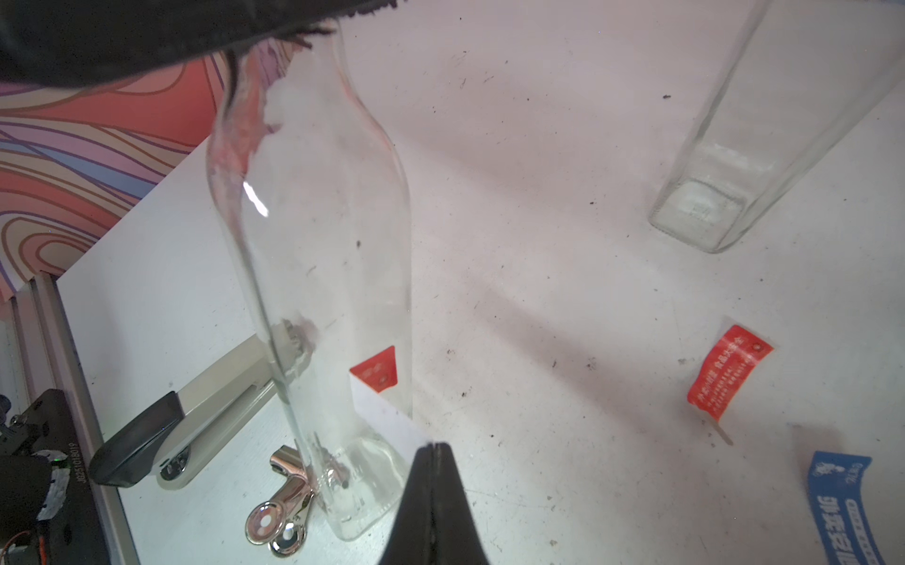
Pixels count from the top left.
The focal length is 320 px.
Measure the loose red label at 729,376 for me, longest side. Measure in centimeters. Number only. 5.5
